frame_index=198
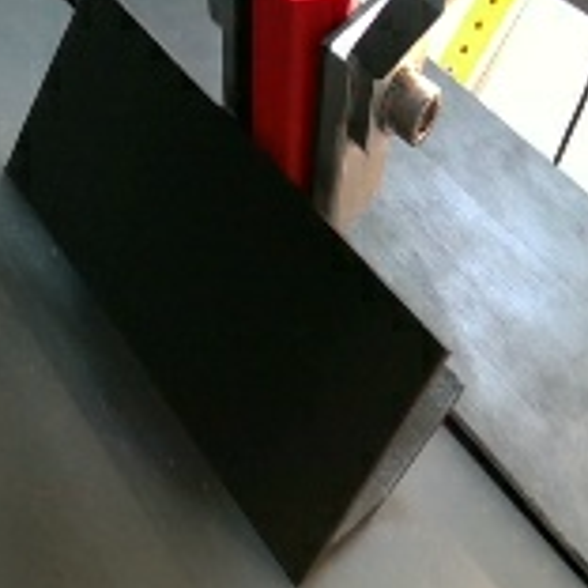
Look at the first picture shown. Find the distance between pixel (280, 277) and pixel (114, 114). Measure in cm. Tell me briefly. I'd say 5.7 cm.
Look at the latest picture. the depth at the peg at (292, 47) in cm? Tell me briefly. I'd say 11.9 cm.
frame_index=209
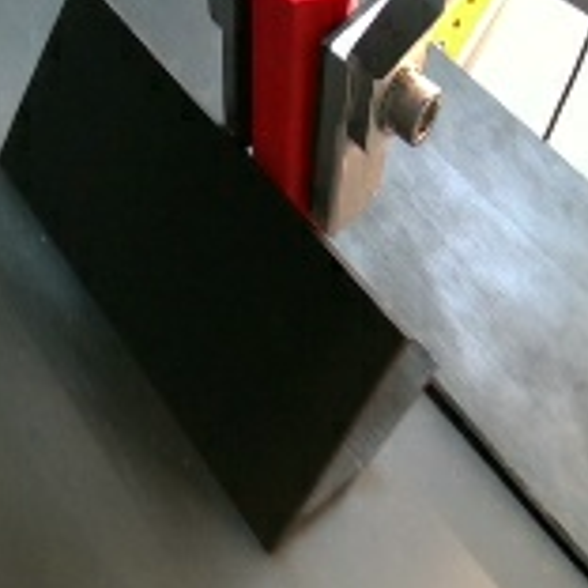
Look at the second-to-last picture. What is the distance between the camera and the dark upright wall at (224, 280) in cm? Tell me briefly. The camera is 13.5 cm from the dark upright wall at (224, 280).
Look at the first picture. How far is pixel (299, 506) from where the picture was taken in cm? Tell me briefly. Roughly 12.5 cm from the viewpoint.
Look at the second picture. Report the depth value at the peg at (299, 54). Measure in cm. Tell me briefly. The peg at (299, 54) sits about 12.0 cm away.
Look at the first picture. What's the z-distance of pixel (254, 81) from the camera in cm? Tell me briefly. 12.9 cm or so.
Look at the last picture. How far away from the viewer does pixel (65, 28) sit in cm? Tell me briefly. It's about 16.1 cm away.
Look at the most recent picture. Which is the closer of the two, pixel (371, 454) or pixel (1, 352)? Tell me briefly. I'd say pixel (1, 352).
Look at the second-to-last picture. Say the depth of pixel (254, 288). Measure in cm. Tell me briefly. It's roughly 13.2 cm from the lens.
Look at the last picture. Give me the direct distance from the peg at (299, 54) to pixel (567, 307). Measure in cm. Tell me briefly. They're about 32.2 cm apart.
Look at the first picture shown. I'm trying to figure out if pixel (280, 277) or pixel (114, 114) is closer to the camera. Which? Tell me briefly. Should be pixel (280, 277).
